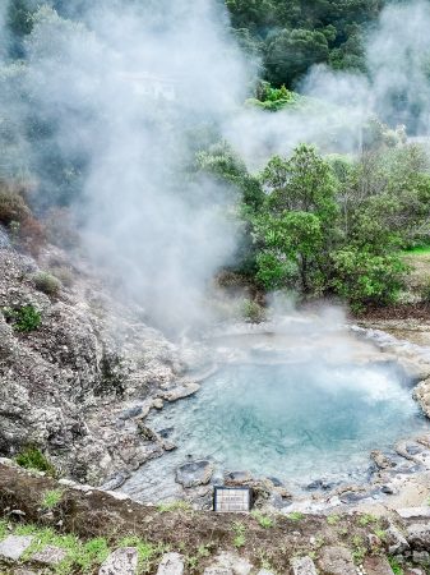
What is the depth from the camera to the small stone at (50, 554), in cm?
443.0
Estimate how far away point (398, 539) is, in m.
4.81
